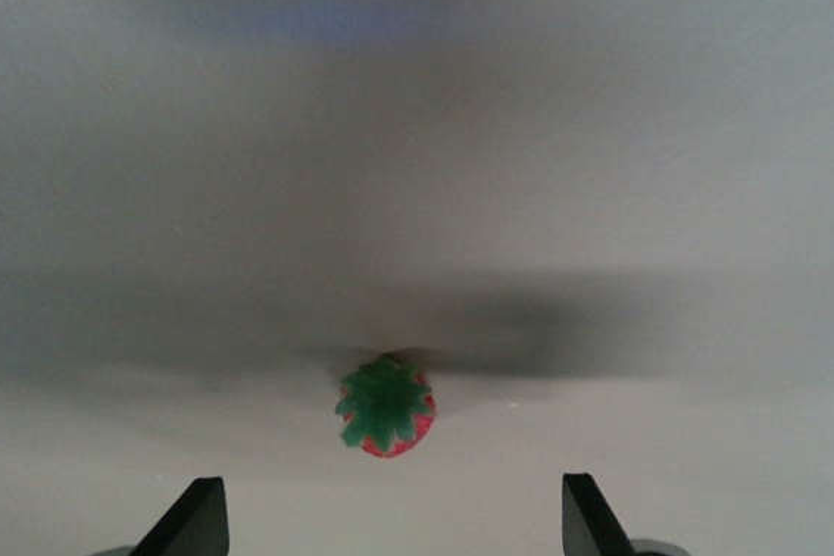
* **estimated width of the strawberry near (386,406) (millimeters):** 29
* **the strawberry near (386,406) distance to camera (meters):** 0.184
